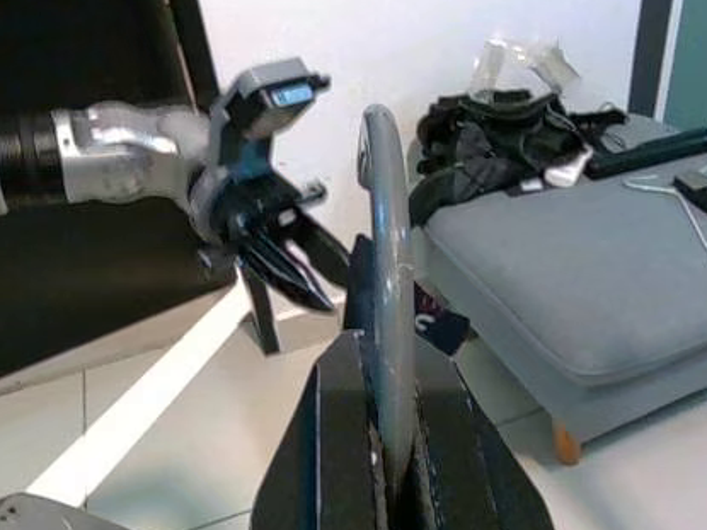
1. Camera distance of the point at 97,495, in inches?
47.4 in
2. Measure the point at 511,491 to the point at 263,79, straight line. (Unit: inches)
13.7 in
3. So how far away from us is the point at 511,491 in this picture, in inches?
2.9 in
4. How far does the point at 632,220 lie from the point of view of this shot, in inches?
41.4 in
